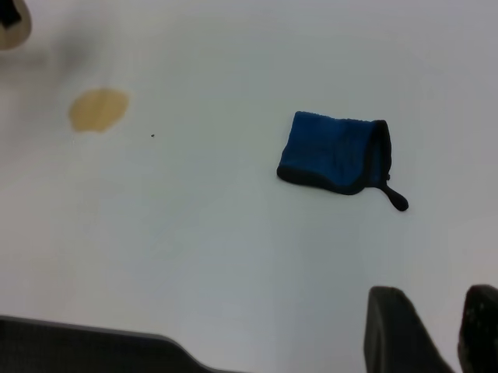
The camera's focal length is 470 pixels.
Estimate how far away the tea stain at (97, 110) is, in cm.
60.4
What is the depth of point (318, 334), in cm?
46.6
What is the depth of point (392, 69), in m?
0.66
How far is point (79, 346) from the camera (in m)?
0.46
